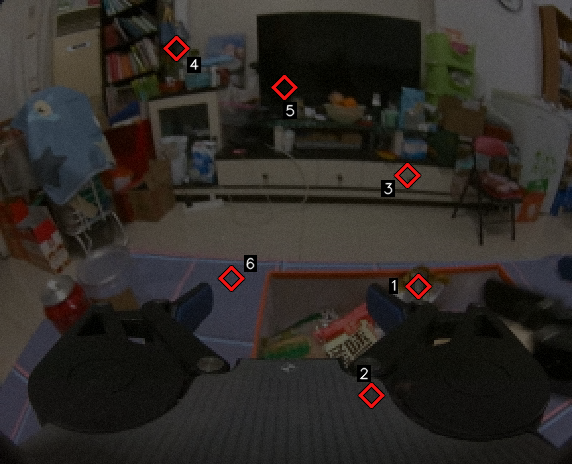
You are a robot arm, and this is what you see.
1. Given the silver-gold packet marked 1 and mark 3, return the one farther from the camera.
I'd go with mark 3.
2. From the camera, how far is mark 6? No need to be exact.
Close to 16 in.
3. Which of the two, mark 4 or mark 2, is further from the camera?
Farther: mark 4
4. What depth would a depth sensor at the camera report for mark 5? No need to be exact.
Maybe 58 in.
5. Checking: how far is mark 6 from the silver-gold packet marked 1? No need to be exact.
Around 11 in, point to point.
